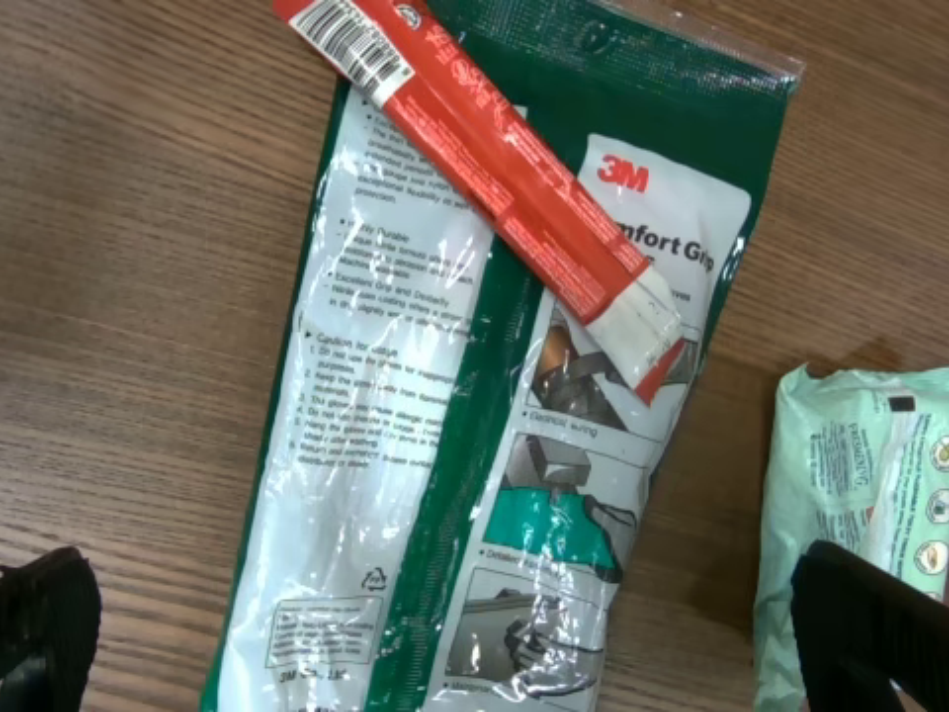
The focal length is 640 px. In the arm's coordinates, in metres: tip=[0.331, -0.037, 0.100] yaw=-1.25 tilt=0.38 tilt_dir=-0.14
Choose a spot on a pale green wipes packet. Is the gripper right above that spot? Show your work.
Pale green wipes packet: at (868, 426)
Going straight down, the gripper lands at: (399, 429)
Gap right in the image ~ 0.151 m
Gap up in the image ~ 0.000 m
Image right, in the arm's axes = (cos(yaw), sin(yaw)) = (cos(-1.25), sin(-1.25)) = (0.315, -0.949)
Image up, in the arm's axes = (-sin(yaw), cos(yaw)) = (0.949, 0.315)
Move = gap right * image right + gap up * image up = 0.151 * (0.315, -0.949) + 0.000 * (0.949, 0.315) = (0.048, -0.143) m
Goal = tip + move = (0.331, -0.037) + (0.048, -0.143) = (0.379, -0.180) m
Length of the move = sqrt(0.048**2 + (-0.143)**2) = 0.151 m
Lined up (within 0.02 m)? 0.151 >= 0.02, so no
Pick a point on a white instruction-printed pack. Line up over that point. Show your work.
White instruction-printed pack: at (465, 444)
Going straight down, the gripper lands at: (399, 429)
Gap right in the image ~ 0.020 m
Gap up in the image ~ -0.006 m
Image right, in the arm's axes = (cos(yaw), sin(yaw)) = (cos(-1.25), sin(-1.25)) = (0.315, -0.949)
Image up, in the arm's axes = (-sin(yaw), cos(yaw)) = (0.949, 0.315)
Move = gap right * image right + gap up * image up = 0.020 * (0.315, -0.949) + (-0.006) * (0.949, 0.315) = (0.001, -0.021) m
Goal = tip + move = (0.331, -0.037) + (0.001, -0.021) = (0.332, -0.058) m
Length of the move = sqrt(0.001**2 + (-0.021)**2) = 0.021 m
Lined up to begin with (within 0.02 m)? 0.021 >= 0.02, so no
